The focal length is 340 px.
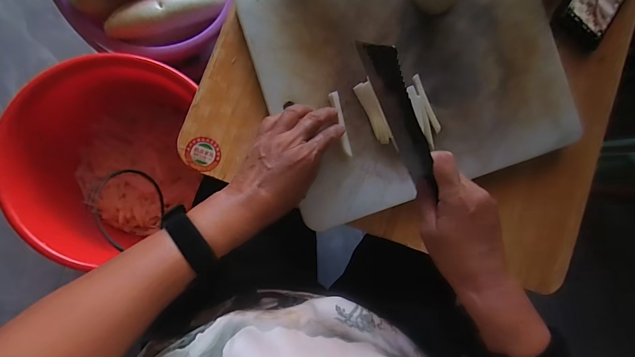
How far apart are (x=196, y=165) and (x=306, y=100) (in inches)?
6.02

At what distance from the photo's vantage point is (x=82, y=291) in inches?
9.69

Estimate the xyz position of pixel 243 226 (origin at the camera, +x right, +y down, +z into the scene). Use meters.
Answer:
(-0.068, 0.044, 0.312)

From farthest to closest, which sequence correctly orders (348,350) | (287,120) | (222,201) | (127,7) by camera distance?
(127,7), (287,120), (222,201), (348,350)

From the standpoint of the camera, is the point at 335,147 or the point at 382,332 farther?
the point at 335,147

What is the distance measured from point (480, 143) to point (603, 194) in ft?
3.220

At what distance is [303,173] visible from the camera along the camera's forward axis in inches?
13.40

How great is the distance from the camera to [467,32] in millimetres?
443

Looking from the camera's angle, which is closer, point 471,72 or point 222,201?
point 222,201

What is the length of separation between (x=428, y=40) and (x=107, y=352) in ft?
1.526

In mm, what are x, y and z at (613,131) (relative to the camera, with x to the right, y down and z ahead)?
(997, -158, 1133)

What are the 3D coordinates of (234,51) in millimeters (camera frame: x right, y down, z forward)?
(-102, -155, 410)

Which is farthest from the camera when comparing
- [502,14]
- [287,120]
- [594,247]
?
[594,247]

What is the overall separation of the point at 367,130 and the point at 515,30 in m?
0.248

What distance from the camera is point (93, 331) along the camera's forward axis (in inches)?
9.20

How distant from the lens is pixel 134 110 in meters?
0.719

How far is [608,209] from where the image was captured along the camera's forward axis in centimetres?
109.2

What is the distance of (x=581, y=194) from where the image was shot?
477 mm

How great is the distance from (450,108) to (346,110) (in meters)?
0.136

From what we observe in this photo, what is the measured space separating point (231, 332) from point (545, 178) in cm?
45.4

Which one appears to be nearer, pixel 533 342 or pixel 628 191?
pixel 533 342

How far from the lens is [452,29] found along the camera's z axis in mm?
439

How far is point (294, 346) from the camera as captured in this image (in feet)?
0.838
